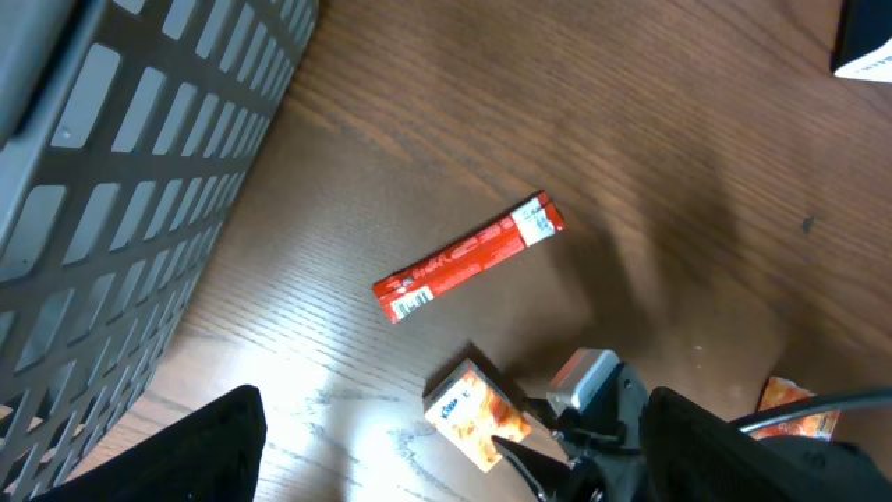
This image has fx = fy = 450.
is the red stick packet located at <531, 222> on the gripper's right side
(Y/N)
Y
After a 10 centimeters push forward along its pointing axis, is the end effector still shy of the red stick packet located at <531, 222>? (Y/N)
Y
